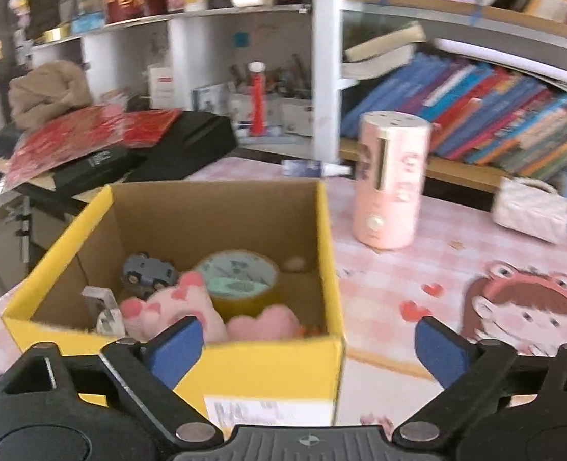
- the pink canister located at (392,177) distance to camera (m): 0.420
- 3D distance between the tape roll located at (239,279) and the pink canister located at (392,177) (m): 0.205
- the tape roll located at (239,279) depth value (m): 0.368
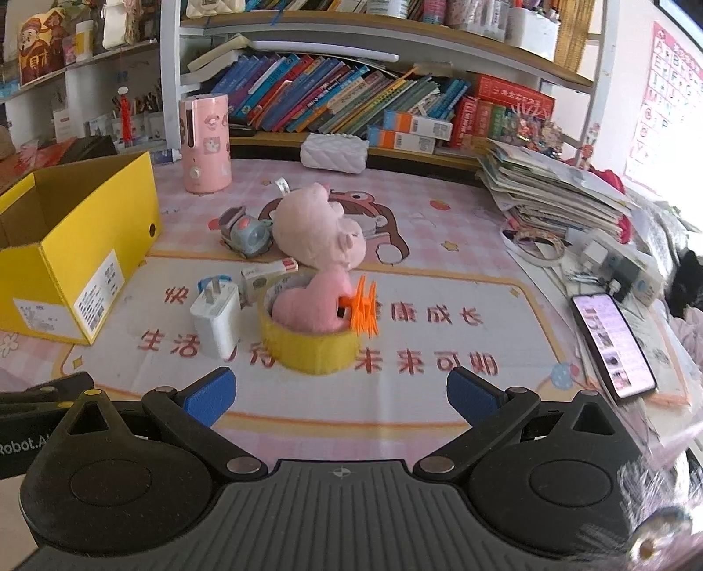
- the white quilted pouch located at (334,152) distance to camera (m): 0.560
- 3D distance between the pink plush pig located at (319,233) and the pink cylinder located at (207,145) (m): 0.279
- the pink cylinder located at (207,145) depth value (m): 0.445
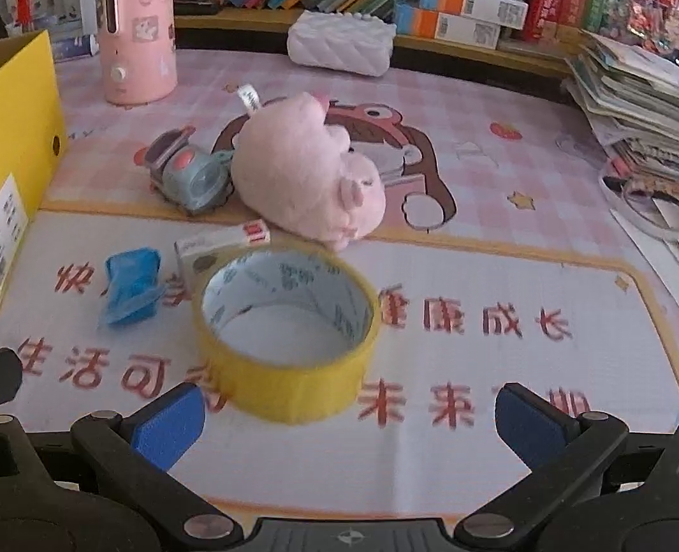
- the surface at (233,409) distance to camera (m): 0.222
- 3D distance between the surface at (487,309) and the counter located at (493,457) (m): 0.100
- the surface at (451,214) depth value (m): 0.353
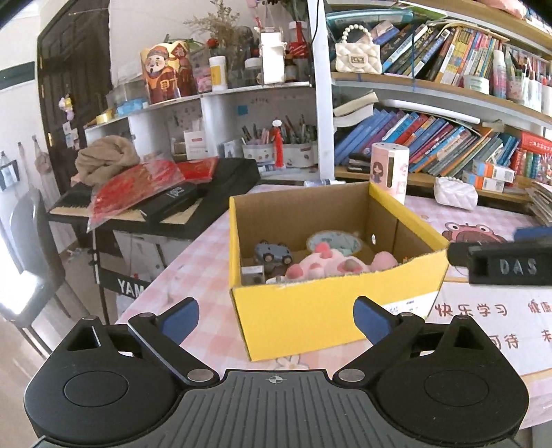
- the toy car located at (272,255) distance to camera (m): 0.370
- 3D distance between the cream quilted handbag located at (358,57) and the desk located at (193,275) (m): 0.632
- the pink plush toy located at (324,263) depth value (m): 0.287
